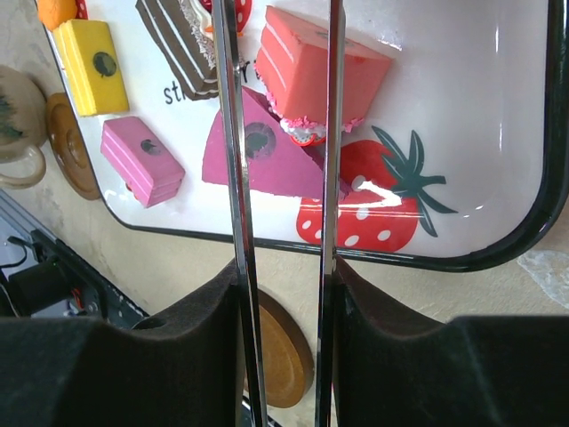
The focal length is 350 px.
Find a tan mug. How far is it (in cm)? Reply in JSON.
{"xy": [22, 101], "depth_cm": 34.4}
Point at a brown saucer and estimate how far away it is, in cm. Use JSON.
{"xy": [68, 146], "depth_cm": 36.6}
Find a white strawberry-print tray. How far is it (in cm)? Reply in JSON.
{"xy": [447, 184], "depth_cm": 15.5}
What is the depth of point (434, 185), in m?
0.158
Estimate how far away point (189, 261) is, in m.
0.314
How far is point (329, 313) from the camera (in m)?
0.106
